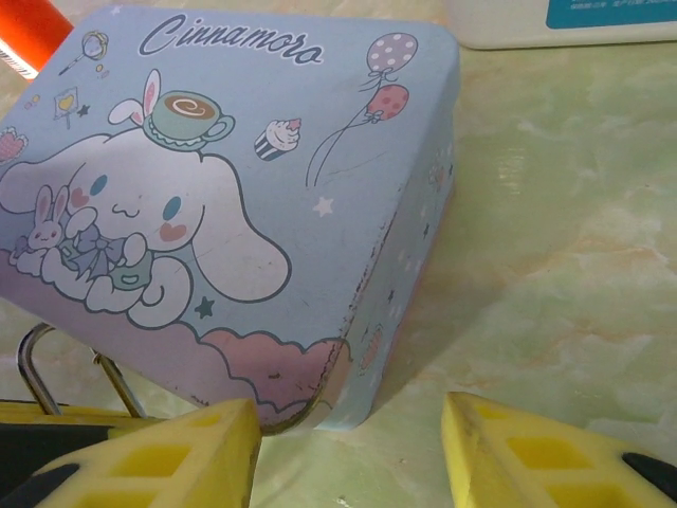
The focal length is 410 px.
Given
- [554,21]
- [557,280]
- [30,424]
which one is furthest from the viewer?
[554,21]

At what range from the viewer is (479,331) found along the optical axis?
0.160m

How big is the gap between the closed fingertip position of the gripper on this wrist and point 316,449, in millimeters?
78

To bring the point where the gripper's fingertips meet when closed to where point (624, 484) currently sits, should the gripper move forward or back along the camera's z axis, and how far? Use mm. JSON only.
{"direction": "back", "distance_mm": 36}

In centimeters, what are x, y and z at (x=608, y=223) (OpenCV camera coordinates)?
(10.6, -1.2, 16.2)

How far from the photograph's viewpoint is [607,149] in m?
0.174

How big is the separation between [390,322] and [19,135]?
160 millimetres

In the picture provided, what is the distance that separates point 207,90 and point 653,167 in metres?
0.176

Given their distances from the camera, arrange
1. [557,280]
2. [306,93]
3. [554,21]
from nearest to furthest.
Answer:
[306,93]
[557,280]
[554,21]

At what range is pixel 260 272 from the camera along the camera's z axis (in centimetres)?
11.0

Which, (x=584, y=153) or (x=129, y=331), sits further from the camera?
(x=584, y=153)

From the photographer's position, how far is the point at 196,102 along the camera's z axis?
14.1 cm

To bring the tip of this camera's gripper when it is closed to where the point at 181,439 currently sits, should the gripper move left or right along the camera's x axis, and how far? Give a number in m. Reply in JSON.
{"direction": "left", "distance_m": 0.030}

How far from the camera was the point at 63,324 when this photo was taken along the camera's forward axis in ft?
0.390

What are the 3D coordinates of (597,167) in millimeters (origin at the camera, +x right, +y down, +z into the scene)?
(108, -37, 172)

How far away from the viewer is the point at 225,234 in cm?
11.7

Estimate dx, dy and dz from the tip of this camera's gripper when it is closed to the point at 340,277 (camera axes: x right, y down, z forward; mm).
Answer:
(-2, -31, 11)

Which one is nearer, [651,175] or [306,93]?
[306,93]

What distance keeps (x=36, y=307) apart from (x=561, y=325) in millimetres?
177

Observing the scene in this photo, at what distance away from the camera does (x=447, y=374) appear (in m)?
0.157

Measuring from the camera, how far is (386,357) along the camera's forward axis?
6.22 inches

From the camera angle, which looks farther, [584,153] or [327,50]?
[584,153]

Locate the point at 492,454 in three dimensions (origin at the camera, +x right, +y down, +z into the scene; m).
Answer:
(0.024, 0.032, 0.065)

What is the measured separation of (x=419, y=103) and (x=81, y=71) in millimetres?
140

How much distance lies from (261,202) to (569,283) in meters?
0.120

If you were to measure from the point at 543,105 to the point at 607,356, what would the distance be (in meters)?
0.116

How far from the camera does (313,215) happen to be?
0.370 ft
